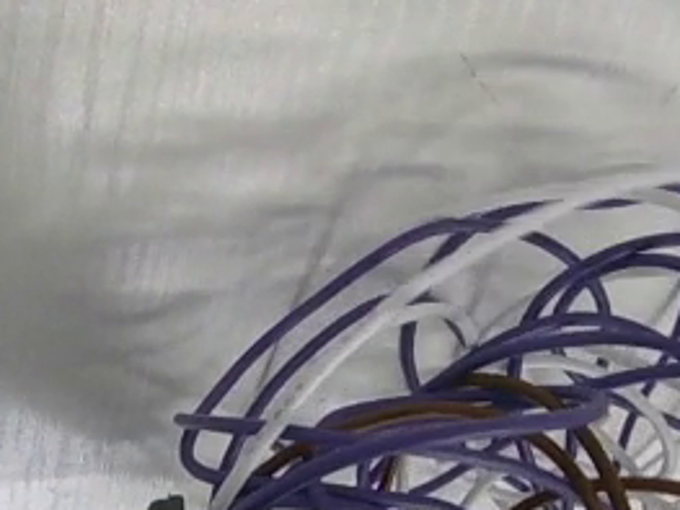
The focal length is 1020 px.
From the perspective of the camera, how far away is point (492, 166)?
157mm

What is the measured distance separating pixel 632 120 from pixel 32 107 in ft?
0.31

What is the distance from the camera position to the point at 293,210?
0.14m

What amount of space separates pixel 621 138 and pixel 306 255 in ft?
0.18

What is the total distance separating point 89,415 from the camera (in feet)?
0.47

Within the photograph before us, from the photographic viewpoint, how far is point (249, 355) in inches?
5.77

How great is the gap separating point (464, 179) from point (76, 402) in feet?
0.21

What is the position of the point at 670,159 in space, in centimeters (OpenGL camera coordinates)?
(5.3, 1.5, -17.5)

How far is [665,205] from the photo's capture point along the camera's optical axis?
0.17 meters

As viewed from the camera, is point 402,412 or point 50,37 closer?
point 50,37

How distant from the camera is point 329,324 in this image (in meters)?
0.15

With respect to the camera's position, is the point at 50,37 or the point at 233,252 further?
the point at 233,252

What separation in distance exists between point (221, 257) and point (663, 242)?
77 mm

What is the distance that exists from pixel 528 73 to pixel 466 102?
0.033ft

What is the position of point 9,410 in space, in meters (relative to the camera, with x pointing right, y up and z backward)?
(-0.046, -0.021, -0.135)

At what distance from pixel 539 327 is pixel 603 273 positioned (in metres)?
0.02

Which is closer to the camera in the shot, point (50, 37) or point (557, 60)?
point (50, 37)

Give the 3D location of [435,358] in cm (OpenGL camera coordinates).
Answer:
(1.6, -1.8, -17.2)

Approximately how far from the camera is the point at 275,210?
141mm

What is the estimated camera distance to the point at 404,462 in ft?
0.55

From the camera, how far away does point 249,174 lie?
0.448 feet
